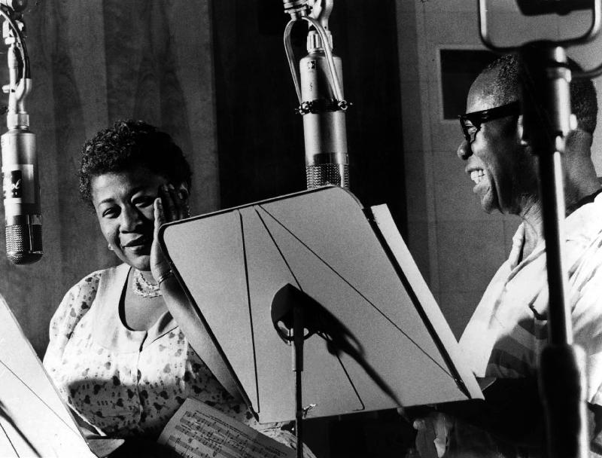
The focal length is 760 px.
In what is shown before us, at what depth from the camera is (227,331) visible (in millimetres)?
923

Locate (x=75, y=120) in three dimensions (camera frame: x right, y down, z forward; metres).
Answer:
(-0.59, -0.28, 2.00)

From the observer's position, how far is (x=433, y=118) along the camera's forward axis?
172cm

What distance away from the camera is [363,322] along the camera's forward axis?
822 millimetres

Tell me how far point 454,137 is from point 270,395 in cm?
92

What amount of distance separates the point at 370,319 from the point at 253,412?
251mm

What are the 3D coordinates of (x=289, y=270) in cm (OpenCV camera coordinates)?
(-1, 5, 83)

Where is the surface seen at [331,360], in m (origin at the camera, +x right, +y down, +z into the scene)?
(0.04, 0.15, 0.88)

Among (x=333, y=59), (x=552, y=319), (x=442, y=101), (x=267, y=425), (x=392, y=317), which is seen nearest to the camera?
(x=552, y=319)

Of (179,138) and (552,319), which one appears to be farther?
(179,138)

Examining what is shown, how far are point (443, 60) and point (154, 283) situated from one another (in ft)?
2.46

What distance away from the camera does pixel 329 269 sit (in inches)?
31.4

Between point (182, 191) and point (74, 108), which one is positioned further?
point (74, 108)

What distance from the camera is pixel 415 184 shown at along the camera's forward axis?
178 centimetres

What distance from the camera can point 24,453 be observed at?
89 centimetres

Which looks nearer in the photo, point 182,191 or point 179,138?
point 182,191

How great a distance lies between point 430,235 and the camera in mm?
1715

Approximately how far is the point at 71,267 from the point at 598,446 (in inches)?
57.4

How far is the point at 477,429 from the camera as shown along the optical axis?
1106mm

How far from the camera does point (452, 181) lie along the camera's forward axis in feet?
5.44

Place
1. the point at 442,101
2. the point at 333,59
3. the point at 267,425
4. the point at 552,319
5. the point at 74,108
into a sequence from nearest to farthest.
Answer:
the point at 552,319
the point at 333,59
the point at 267,425
the point at 442,101
the point at 74,108

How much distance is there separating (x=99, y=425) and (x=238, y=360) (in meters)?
0.55

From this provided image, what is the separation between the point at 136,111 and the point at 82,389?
87 cm
